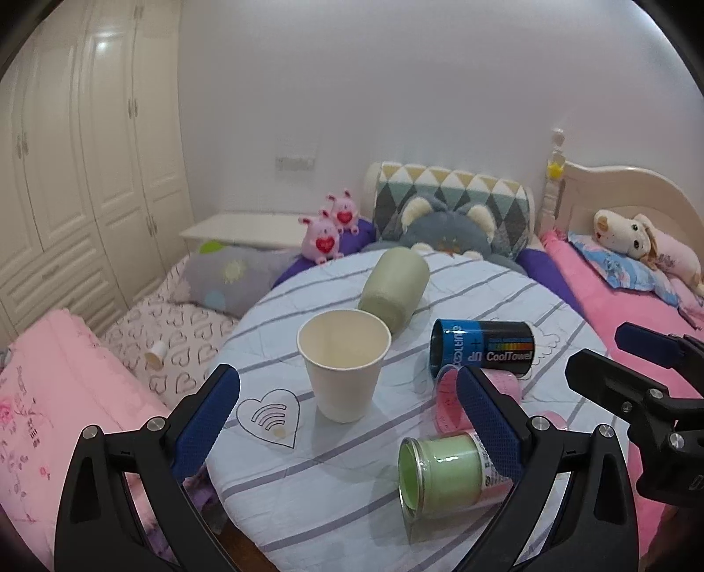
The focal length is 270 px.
1. What's the depth to the round table at pixel (x=549, y=308)?
approx. 14.1 in
2. Measure the straight-line distance from the round table at pixel (x=549, y=308) to point (x=126, y=290).
approx. 78.5 in
3. How far is the pale green cup at pixel (x=393, y=288) from the blue-black CoolTowel can at pixel (x=481, y=350)?
approx. 4.9 in
4. Find the distance between point (x=126, y=290) and the camera.
approx. 52.0 in
5. is the pale green cup at pixel (x=393, y=288) further away than 20 in from cam
Answer yes or no.
no
6. Do you think the blue-black CoolTowel can at pixel (x=481, y=350) or point (x=398, y=291) is closer to the camera?
the blue-black CoolTowel can at pixel (x=481, y=350)
